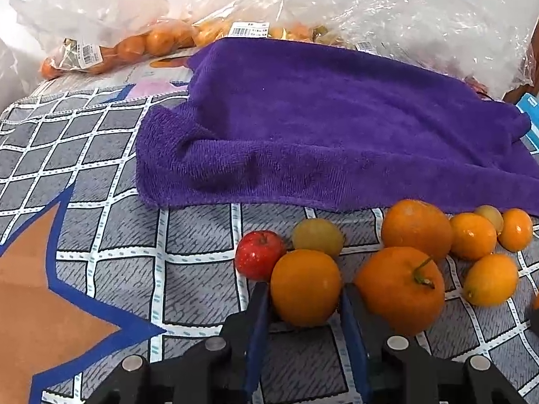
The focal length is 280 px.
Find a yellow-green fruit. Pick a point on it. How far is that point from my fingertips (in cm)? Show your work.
Where the fingertips would meet: at (304, 293), depth ≈ 13.1 cm
Yellow-green fruit: at (317, 236), depth ≈ 13.4 cm
Forward = object depth − fingertip depth = 13.4 − 13.1 = 0.3 cm
Right of the fingertips ≈ 0.6 cm
Down from the fingertips ≈ -2.7 cm
Distance = √(forward² + right² + down²) = √(0.3² + 0.6² + (-2.7)²) = 2.8 cm
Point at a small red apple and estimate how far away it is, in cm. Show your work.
Pixel: (260, 253)
Edges: (245, 277), (271, 231)
Apparent span = √((271 − 245)² + (277 − 231)²) = 53 px
Real span ≈ 2.4 cm
Depth = focal length × real span / apparent span = 280 × 2.4 / 53 = 12.7 cm
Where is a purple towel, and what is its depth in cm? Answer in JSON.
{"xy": [336, 132], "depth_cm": 21.6}
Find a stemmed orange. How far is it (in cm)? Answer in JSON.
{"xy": [400, 291], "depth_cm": 10.3}
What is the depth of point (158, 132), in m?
0.118
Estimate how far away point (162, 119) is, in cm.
11.9
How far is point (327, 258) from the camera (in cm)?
11.3
